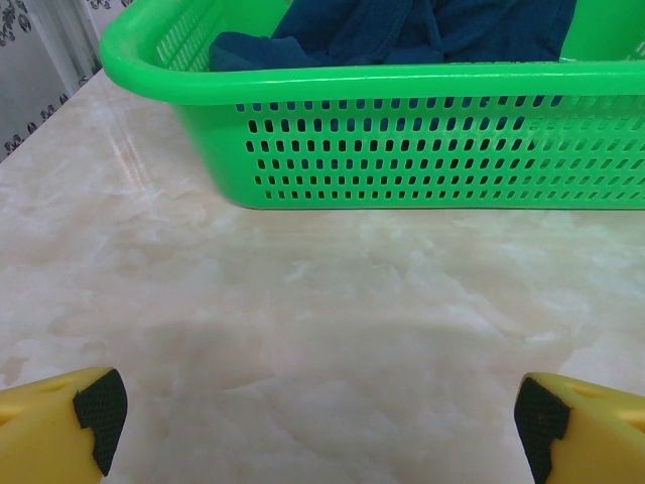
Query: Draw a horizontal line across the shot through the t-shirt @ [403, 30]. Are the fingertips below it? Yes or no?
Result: Yes
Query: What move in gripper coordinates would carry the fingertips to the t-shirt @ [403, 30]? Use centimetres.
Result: 6.4 centimetres right, 8.7 centimetres up and 27.3 centimetres forward
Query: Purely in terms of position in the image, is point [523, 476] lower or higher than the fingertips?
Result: Lower
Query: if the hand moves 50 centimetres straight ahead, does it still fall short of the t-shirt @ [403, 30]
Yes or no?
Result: No
